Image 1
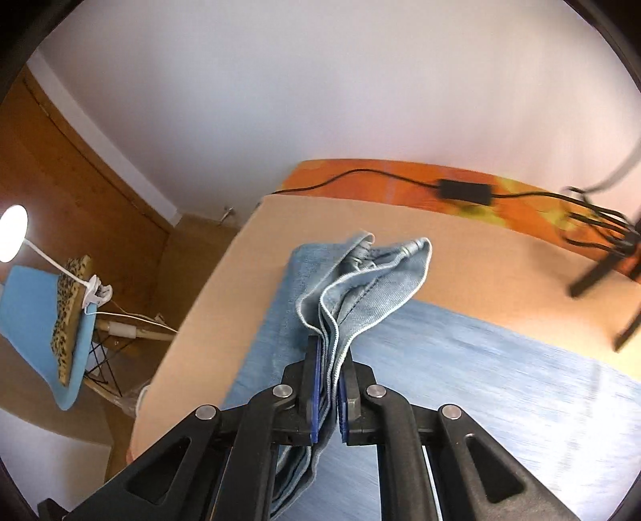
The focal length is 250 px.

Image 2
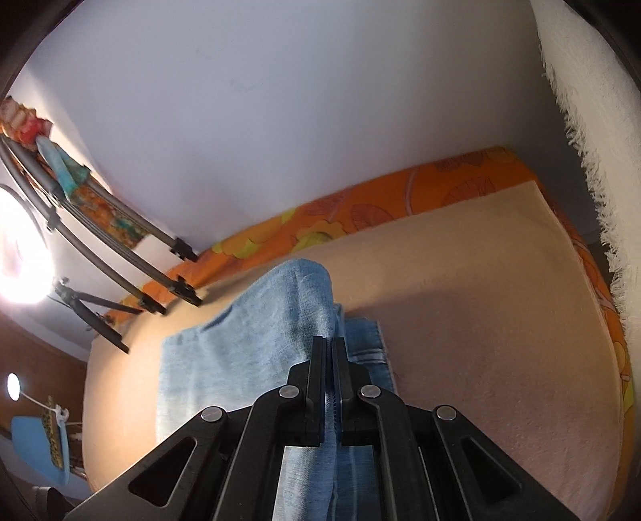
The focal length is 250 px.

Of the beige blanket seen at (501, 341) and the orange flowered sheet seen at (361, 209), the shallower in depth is the beige blanket.
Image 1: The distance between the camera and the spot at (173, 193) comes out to 1027 mm.
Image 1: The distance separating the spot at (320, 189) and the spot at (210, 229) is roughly 948 mm.
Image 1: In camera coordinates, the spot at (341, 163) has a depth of 360 mm.
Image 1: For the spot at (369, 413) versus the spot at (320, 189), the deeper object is the spot at (320, 189).
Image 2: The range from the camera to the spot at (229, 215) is 341 mm.
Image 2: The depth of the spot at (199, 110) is 218 mm.
